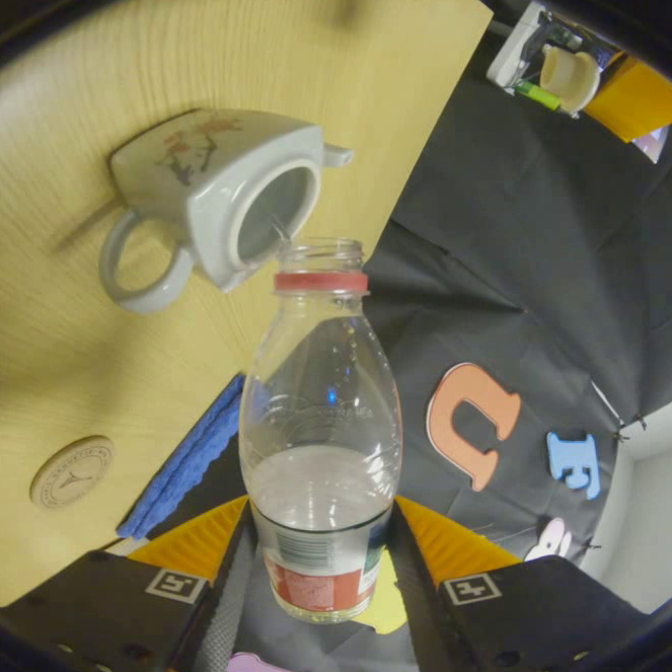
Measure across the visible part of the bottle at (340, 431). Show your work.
Real span ≈ 5.3 cm
Edges: (239, 431), (401, 431)
Span in pixels = 401 - 239 = 162 px
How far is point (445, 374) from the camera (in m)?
0.833
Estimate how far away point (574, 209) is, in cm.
67.3
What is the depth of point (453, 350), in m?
0.873
